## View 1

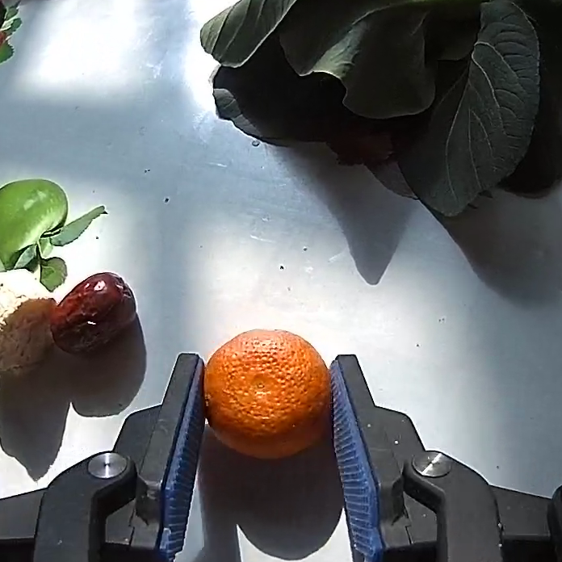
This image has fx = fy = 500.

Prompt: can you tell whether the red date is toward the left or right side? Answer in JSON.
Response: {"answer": "left"}

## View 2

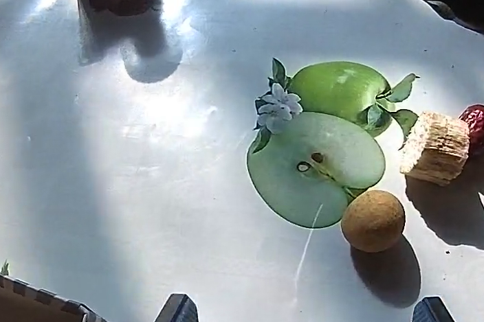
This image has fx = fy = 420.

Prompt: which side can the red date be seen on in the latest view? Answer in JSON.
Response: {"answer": "right"}

